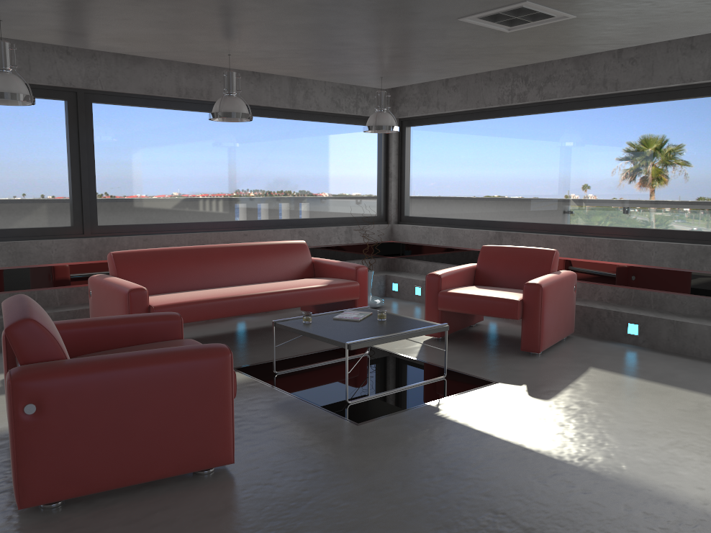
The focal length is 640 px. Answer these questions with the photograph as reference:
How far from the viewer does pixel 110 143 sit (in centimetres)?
669

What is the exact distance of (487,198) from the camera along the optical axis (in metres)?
8.07

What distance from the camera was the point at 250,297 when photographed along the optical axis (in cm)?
583

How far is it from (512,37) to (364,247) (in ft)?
14.3

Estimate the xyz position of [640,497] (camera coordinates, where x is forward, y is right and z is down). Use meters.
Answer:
(3.10, 1.38, 1.12)

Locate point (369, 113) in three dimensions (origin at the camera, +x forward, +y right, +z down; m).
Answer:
(8.71, 0.19, -2.09)

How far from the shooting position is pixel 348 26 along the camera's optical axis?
4.60 meters

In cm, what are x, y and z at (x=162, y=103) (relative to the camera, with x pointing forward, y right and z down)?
(695, -211, -177)

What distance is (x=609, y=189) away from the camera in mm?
6812

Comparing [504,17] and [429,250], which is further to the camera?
[429,250]

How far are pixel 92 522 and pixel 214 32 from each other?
3493mm

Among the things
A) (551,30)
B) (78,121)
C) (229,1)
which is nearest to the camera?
(229,1)

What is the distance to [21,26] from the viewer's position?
4.61 meters

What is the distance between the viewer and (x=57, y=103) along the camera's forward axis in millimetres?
6321

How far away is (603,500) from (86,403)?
248 cm

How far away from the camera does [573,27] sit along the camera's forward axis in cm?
463

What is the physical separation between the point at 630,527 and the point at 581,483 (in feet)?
1.40

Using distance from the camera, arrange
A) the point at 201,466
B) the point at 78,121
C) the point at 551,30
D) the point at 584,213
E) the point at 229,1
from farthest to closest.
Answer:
the point at 584,213 > the point at 78,121 > the point at 551,30 > the point at 229,1 > the point at 201,466

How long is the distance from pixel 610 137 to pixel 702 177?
1034 millimetres

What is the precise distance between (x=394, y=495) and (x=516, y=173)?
17.7ft

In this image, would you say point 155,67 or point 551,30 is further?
point 155,67

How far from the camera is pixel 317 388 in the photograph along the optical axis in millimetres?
4753

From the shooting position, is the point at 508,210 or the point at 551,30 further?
the point at 508,210
